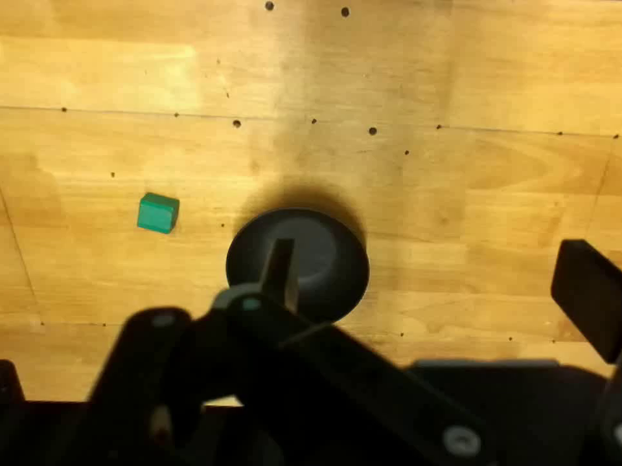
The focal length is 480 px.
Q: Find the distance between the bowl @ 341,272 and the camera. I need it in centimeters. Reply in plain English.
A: The bowl @ 341,272 appears at a camera distance of 50.7 cm.
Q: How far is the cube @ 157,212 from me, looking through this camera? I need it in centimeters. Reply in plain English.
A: The cube @ 157,212 is at a depth of 48.5 cm.
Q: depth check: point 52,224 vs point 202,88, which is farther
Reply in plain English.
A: Of point 52,224 and point 202,88, the one farther from the camera is point 52,224.
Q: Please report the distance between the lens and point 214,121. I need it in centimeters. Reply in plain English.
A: Measured from the camera, point 214,121 is 45.8 cm away.
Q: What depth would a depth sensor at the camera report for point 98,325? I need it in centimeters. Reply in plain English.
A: The camera sees point 98,325 at a depth of 57.7 cm.
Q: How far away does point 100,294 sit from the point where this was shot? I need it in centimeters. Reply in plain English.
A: Along the camera's viewing axis, point 100,294 is 55.6 cm out.
